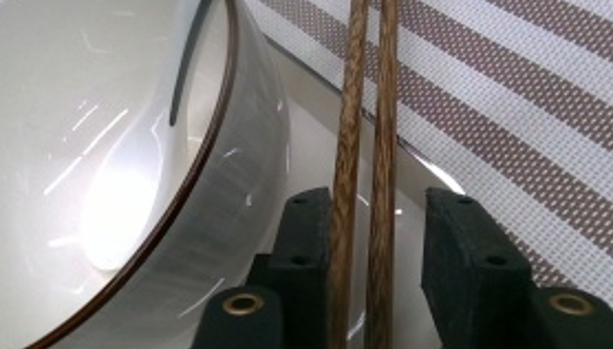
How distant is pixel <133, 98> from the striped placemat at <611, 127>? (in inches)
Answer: 5.7 inches
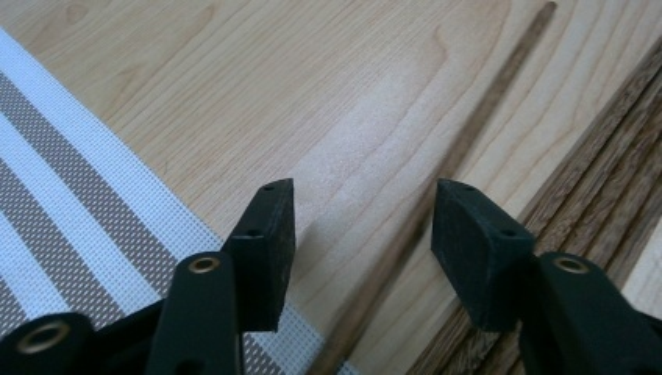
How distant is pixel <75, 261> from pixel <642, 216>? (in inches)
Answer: 7.4 inches
